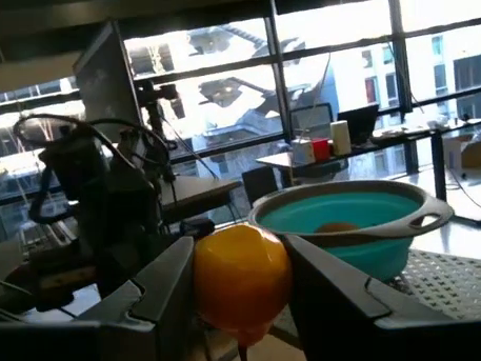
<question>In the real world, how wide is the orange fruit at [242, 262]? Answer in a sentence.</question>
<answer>The orange fruit at [242, 262] is approximately 0.028 m in width.</answer>
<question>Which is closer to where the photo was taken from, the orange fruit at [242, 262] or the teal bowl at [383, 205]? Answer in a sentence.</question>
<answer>In the comparison between the orange fruit at [242, 262] and the teal bowl at [383, 205], the closer to the camera is the orange fruit.</answer>
